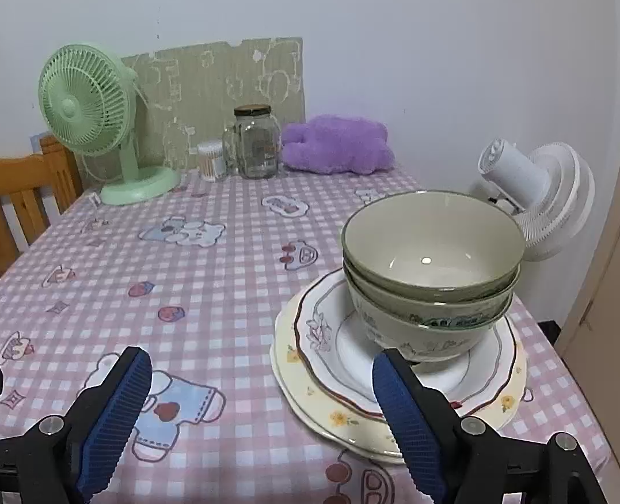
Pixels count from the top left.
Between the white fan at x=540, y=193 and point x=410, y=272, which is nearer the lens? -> point x=410, y=272
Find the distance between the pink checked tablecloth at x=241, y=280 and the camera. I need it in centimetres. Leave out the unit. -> 39.8
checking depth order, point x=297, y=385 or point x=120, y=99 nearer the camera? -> point x=297, y=385
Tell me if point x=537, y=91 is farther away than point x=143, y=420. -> yes
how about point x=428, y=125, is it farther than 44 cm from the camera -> yes
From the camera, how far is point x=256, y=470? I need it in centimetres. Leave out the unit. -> 20.8
